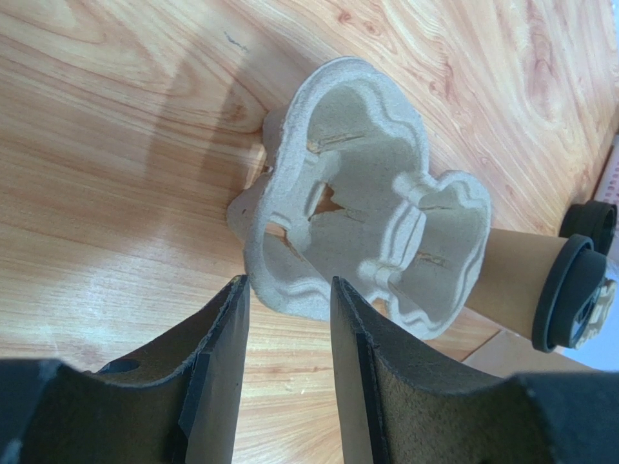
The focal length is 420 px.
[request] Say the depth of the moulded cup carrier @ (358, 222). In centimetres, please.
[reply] roughly 20.8 cm
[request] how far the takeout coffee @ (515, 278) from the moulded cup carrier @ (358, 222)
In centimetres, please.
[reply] roughly 15.6 cm
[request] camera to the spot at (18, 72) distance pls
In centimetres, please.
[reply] roughly 12.0 cm
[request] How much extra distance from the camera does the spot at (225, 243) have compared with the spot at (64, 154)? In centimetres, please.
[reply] roughly 5.7 cm
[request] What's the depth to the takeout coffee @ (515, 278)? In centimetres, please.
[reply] roughly 29.9 cm
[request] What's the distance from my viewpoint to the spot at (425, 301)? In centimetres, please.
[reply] roughly 25.2 cm
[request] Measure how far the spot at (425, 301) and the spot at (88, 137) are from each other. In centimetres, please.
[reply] roughly 19.8 cm
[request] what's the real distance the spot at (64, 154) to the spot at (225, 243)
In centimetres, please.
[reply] roughly 7.7 cm
